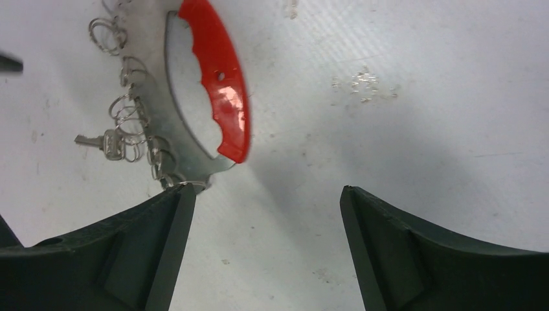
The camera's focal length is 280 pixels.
Pushing the silver key @ x=107, y=142 in a straight line until it touches the red grip: which way does the silver key @ x=107, y=142 travel in the camera's view, left or right?
A. left B. right
B.
If someone named the wrong side of the red grip for the silver key @ x=107, y=142 from the camera's view, which side would the error say: right or left?
A. right B. left
A.
With y growing downward, would a filter keeping objects whose y is smaller than the y of the silver key @ x=107, y=142 keep the red grip?
A. no B. yes
B.
